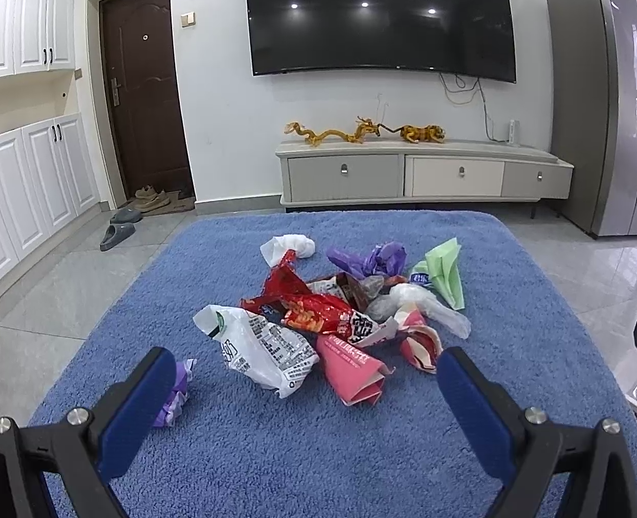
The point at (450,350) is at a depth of 4 inches.
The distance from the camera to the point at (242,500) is 6 inches.
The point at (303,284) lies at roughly 11 inches from the camera.
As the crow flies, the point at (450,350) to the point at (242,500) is 7 inches.
